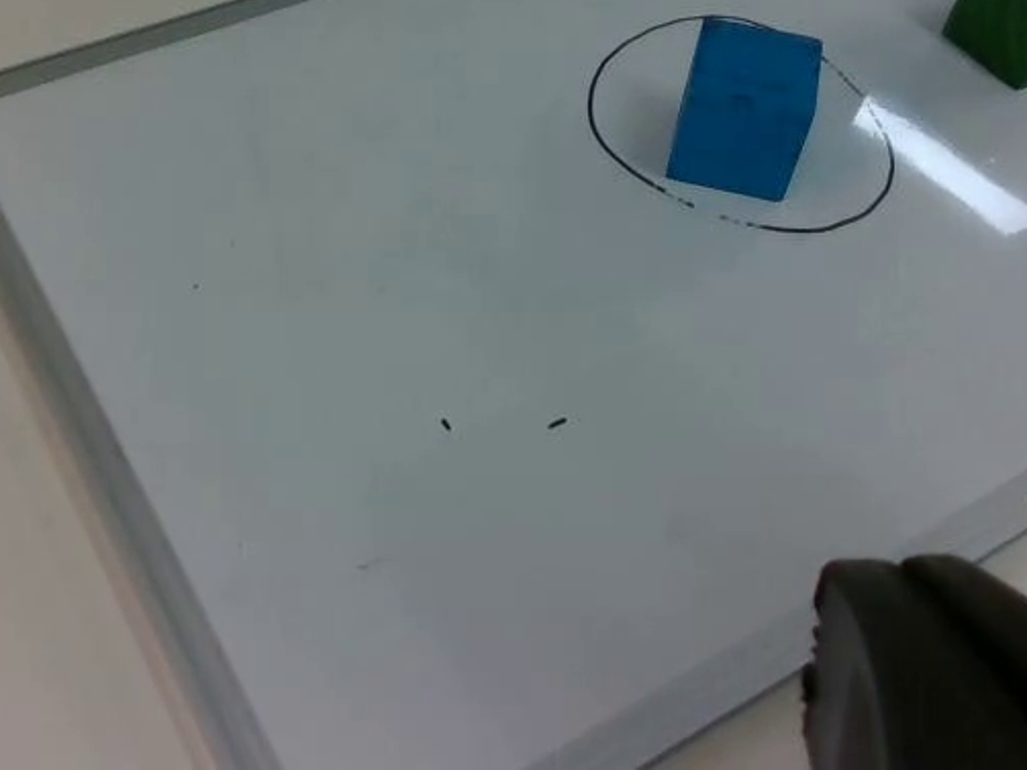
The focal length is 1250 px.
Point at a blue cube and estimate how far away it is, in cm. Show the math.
Position in the image: (752, 86)
Endpoints: (729, 191), (765, 30)
Size in the image = √((765 - 729)² + (191 - 30)²) = 165 px
Actual size ≈ 6.7 cm
Depth = focal length · actual size / size in the image = 1250 · 6.7 / 165 = 50.8 cm
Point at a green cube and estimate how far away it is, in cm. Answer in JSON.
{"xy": [1001, 19], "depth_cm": 57.3}
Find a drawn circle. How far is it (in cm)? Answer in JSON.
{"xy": [682, 193], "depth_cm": 53.3}
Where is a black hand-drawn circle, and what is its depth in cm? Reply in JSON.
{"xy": [748, 223], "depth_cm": 52.2}
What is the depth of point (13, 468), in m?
0.437
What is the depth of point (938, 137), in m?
0.562
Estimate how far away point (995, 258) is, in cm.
51.5
